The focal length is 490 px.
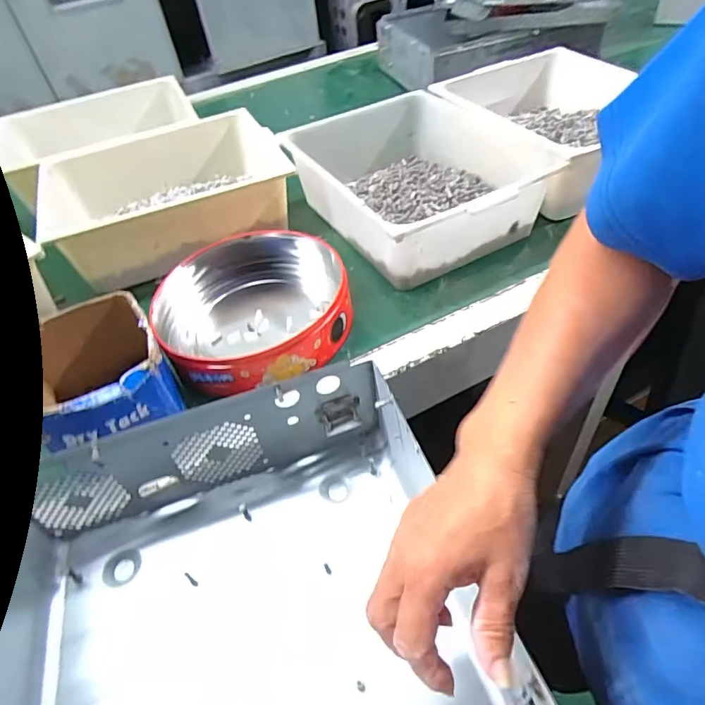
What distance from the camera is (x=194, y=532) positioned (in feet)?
1.477

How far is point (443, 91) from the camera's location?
82.0 centimetres

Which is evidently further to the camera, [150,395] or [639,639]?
[150,395]

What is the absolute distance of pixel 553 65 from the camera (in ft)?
2.887

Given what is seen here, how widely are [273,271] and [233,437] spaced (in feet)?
1.120

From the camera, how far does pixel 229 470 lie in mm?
465

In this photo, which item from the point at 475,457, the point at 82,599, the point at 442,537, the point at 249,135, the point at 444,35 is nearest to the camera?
the point at 442,537

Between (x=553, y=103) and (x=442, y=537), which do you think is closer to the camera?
(x=442, y=537)

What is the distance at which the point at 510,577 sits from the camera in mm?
236

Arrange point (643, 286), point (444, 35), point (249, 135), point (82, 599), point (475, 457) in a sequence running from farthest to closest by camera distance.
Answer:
1. point (444, 35)
2. point (249, 135)
3. point (82, 599)
4. point (643, 286)
5. point (475, 457)

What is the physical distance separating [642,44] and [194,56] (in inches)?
45.02

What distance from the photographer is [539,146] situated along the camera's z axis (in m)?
0.648

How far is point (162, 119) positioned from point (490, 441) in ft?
3.460

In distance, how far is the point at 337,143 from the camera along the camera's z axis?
33.10 inches

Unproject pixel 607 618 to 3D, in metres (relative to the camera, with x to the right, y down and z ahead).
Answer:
(0.161, 0.168, 0.306)

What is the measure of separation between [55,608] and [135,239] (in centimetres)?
46.7

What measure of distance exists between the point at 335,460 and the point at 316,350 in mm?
138

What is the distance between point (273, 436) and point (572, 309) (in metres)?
0.286

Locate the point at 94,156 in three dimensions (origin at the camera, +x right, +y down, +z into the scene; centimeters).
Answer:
(-43.3, -33.0, 81.5)

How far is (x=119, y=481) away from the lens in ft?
1.399

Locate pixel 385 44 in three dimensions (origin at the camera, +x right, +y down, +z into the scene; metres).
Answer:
(0.079, -0.745, 1.171)

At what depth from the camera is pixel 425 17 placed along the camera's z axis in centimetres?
115.2
